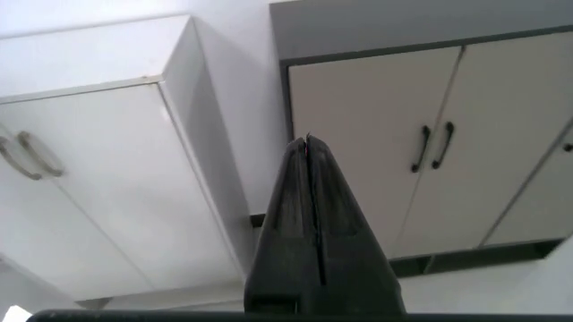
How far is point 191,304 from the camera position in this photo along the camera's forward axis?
1047 mm

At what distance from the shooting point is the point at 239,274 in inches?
41.39

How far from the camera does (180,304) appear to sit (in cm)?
104.3

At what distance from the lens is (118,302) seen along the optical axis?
3.487 feet
